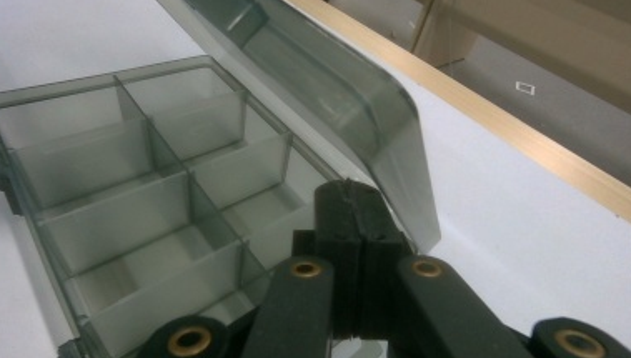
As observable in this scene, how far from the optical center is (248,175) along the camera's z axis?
205 mm

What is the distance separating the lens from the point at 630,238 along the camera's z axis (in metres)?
0.26

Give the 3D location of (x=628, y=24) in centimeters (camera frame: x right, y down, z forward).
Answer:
(100.1, -49.5, 117.7)

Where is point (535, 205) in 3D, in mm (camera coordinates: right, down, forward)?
(163, 20, 269)

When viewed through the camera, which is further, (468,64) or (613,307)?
(468,64)

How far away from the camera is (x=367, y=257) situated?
75mm

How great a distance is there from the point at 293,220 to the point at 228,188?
5.0cm

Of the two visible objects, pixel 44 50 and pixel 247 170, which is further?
pixel 44 50

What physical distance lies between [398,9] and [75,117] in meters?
2.48

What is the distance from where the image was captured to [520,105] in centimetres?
187.3

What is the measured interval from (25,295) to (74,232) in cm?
4.1

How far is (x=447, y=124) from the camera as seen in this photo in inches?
12.87

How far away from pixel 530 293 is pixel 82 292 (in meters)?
0.24

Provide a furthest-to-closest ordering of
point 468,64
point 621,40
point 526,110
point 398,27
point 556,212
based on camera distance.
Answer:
point 398,27 → point 468,64 → point 526,110 → point 621,40 → point 556,212

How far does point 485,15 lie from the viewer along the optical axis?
146.8cm

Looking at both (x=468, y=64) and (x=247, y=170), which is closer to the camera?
(x=247, y=170)

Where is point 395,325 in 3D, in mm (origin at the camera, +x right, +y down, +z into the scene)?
(16, 29, 71)

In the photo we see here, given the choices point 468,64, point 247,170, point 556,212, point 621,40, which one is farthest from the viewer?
point 468,64

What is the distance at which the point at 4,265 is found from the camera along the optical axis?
165 millimetres

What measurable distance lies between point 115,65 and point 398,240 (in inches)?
11.87

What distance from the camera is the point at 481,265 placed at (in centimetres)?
22.1

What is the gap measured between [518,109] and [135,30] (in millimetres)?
1936

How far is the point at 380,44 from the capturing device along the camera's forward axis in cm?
47.8
